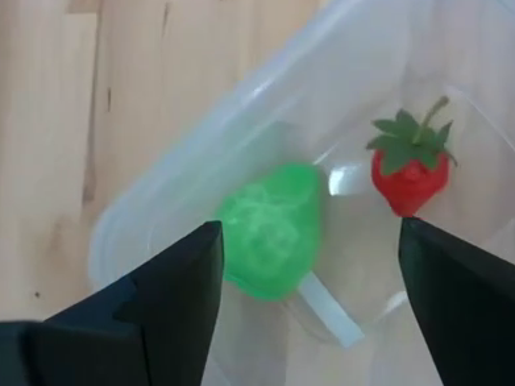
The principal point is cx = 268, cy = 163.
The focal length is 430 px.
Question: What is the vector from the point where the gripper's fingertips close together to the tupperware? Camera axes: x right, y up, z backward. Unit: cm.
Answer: 8.6, 8.4, -8.5

